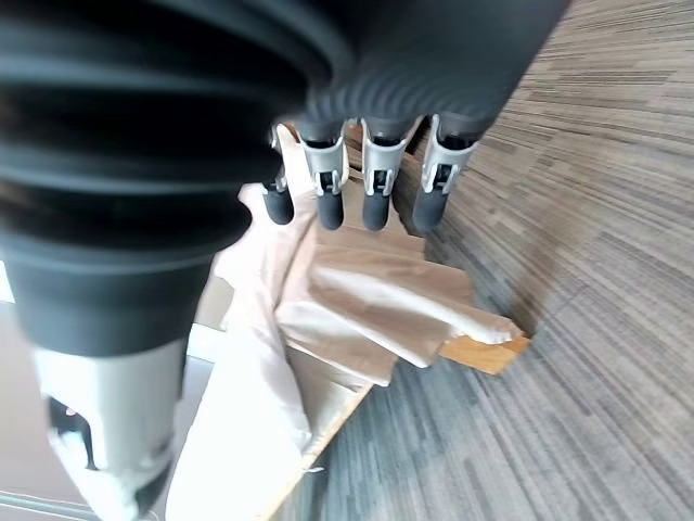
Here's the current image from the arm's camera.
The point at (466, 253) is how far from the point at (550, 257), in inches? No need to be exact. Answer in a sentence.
The straight-line distance between the point at (550, 257) and the point at (466, 253) is 12 in.
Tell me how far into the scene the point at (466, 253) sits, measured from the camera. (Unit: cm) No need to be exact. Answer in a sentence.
The point at (466, 253) sits 108 cm from the camera.
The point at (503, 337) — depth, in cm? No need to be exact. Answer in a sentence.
Measured from the camera, the point at (503, 337) is 67 cm away.
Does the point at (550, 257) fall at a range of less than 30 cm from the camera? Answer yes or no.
No
